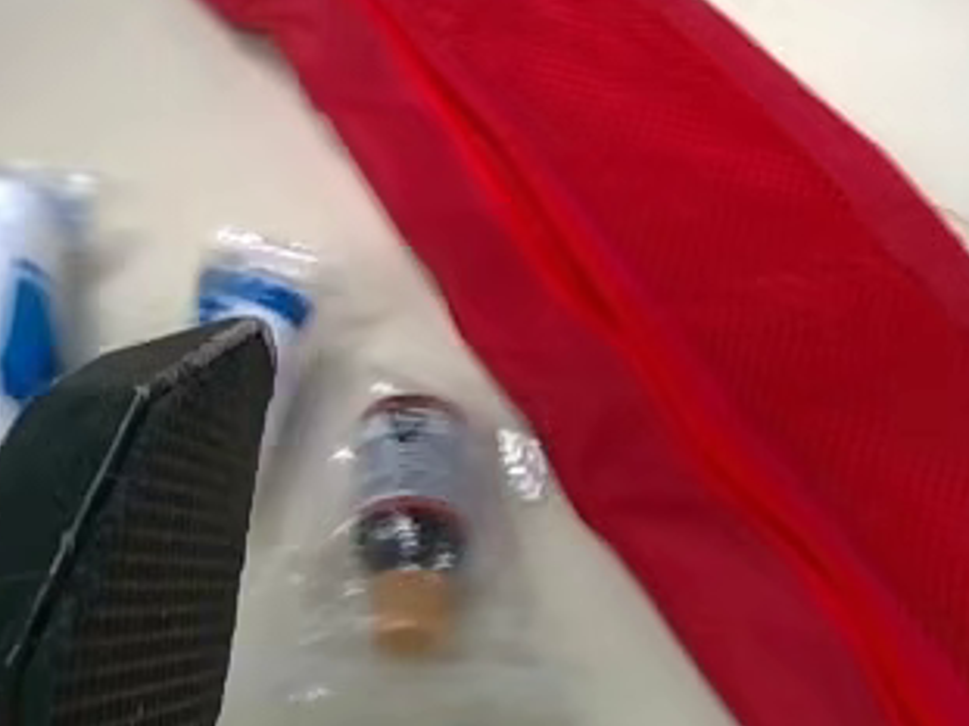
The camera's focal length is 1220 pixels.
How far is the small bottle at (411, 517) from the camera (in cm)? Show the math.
Actual span ≈ 6.5 cm
Edges: (411, 394), (411, 655)
Span in the image = 655 − 394 = 261 px
Distance from the camera = focal length × actual span ÷ span in the image = 1220 × 6.5 ÷ 261 = 30.4 cm
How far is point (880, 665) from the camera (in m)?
0.294
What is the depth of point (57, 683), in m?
0.061
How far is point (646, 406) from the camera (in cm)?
33.0
